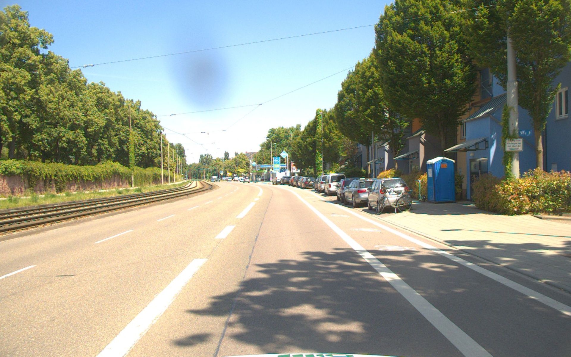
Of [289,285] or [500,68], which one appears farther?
[500,68]

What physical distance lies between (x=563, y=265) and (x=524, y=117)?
15353 millimetres

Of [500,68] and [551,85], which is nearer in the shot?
[500,68]

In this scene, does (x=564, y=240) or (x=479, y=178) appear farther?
(x=479, y=178)

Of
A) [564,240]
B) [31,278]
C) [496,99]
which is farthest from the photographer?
[496,99]

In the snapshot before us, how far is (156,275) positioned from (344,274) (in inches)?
119

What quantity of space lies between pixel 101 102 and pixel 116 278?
69.4 m

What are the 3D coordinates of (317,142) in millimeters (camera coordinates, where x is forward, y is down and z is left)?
(69469, -4486, -3974)

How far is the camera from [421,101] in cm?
2678

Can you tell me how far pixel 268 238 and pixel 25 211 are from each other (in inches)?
735

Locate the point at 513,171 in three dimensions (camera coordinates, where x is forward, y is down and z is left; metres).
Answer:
(21.93, -0.17, -10.20)

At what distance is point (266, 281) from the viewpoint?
278 inches

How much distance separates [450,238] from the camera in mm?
12641

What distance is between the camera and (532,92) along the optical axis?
1886 centimetres

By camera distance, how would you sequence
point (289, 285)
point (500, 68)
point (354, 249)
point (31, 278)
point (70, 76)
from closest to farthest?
1. point (289, 285)
2. point (31, 278)
3. point (354, 249)
4. point (500, 68)
5. point (70, 76)

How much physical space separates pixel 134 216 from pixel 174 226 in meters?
5.80

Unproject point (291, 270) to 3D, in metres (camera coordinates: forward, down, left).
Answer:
(7.99, 1.50, -0.02)

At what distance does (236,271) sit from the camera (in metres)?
7.87

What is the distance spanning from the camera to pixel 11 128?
40.2 m

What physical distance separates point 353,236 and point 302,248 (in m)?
2.77

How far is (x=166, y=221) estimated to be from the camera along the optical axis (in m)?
17.7

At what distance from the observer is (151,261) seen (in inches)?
355

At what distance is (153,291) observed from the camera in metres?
6.61
